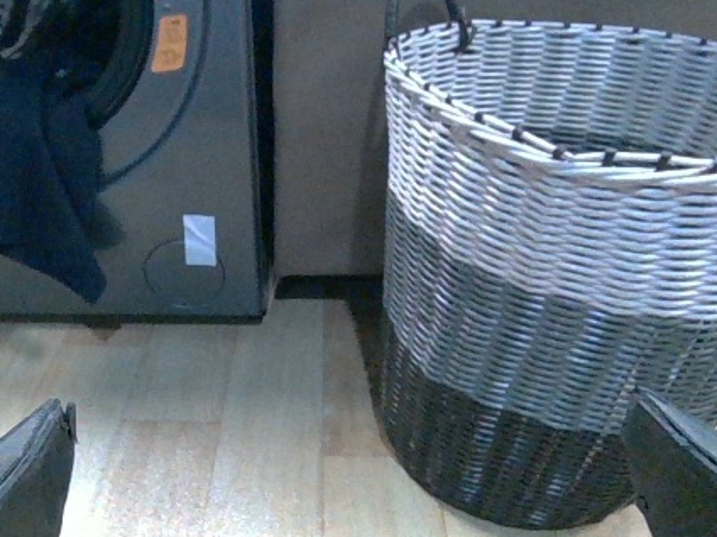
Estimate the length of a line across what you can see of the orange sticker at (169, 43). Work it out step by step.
Physical span ≈ 6.3 cm
Opposite edges: (169, 16), (169, 71)
Span in pixels = 71 - 16 = 55 px
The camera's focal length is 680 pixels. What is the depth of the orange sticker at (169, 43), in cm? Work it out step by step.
Distance from the camera = focal length × physical span / span in pixels = 680 × 6.3 / 55 = 77.9 cm
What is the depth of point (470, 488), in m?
0.70
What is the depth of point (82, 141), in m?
0.83
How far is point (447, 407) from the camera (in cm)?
67.2
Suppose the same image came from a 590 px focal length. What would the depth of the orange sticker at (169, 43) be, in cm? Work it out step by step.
Distance from the camera = focal length × physical span / span in pixels = 590 × 6.3 / 55 = 67.6 cm
